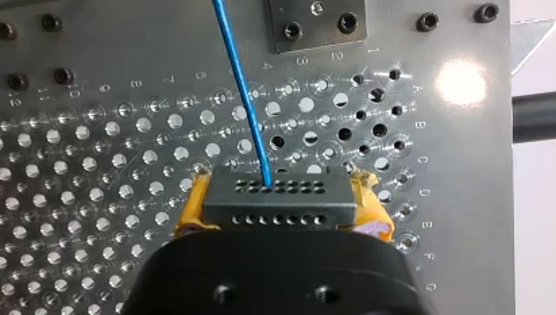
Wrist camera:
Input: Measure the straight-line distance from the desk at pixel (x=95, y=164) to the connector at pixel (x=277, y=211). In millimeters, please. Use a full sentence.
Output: The desk at pixel (x=95, y=164) and the connector at pixel (x=277, y=211) are 199 millimeters apart.
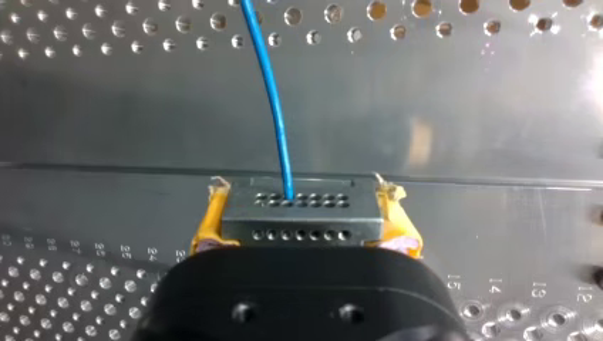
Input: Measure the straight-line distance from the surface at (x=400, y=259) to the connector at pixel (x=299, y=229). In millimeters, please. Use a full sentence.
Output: The surface at (x=400, y=259) and the connector at pixel (x=299, y=229) are 32 millimeters apart.
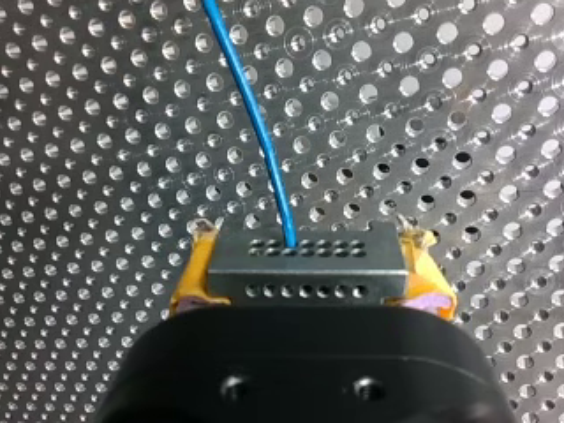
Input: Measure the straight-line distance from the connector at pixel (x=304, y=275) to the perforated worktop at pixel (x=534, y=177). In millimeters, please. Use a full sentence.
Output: The connector at pixel (x=304, y=275) and the perforated worktop at pixel (x=534, y=177) are 212 millimeters apart.
